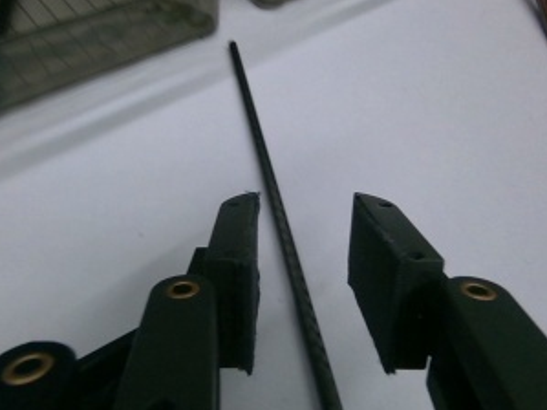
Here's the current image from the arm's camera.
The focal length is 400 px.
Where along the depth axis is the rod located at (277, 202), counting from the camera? 16 cm
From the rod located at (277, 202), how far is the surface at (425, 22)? 17 cm
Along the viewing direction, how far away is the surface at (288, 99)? 20 cm
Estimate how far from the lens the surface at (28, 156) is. 16 cm
